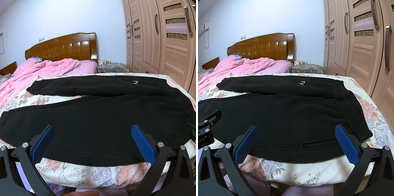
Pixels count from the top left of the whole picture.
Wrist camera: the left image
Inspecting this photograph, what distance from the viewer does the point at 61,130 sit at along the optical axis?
0.798 feet

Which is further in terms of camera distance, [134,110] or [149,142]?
[134,110]

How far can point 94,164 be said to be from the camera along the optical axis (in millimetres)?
165

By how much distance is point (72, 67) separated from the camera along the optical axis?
1200 millimetres

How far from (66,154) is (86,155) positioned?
5.1cm

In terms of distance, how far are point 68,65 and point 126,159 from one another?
1.349 m

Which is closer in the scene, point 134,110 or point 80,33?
point 134,110

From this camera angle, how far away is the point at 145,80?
0.467m

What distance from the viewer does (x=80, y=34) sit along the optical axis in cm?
150.1

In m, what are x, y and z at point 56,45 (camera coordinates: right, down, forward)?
(-0.859, -1.105, 1.594)

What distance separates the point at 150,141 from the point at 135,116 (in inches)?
8.17

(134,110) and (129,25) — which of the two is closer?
(134,110)

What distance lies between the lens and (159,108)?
0.279 m

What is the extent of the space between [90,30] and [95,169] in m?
2.038

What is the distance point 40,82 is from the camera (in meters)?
0.563

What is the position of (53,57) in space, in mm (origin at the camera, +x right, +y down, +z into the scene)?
(-937, -860, 1686)

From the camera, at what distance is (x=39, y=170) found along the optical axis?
14.1cm

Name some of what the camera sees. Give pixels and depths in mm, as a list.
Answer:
- floral sheet [78,170]: 157 mm
- pink quilt [24,77]: 930 mm
- wooden headboard [63,49]: 1623 mm
